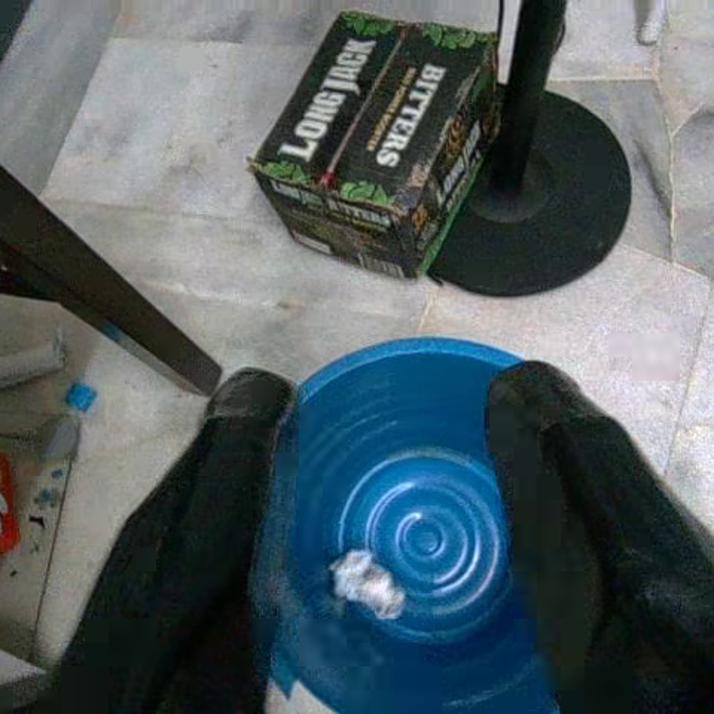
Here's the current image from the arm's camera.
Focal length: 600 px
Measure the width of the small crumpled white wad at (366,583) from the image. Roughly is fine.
4 cm.

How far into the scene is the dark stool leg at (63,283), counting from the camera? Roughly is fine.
41 cm.

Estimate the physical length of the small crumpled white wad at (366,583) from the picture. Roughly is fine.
8 cm.

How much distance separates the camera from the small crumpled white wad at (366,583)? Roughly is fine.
57 cm.

